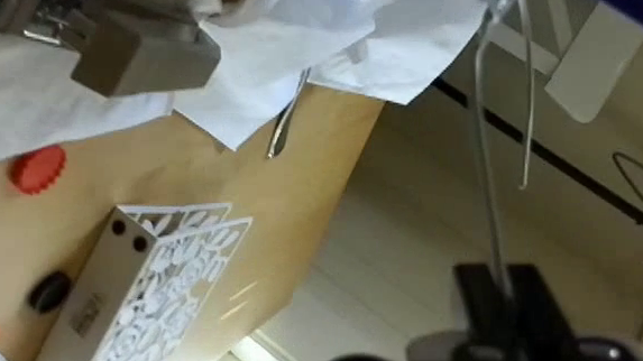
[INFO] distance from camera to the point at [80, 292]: 23 inches
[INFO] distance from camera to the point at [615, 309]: 63 inches
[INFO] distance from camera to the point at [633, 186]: 57 inches
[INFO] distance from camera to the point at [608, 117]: 58 inches
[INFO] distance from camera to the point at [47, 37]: 15 inches
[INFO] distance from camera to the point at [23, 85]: 16 inches
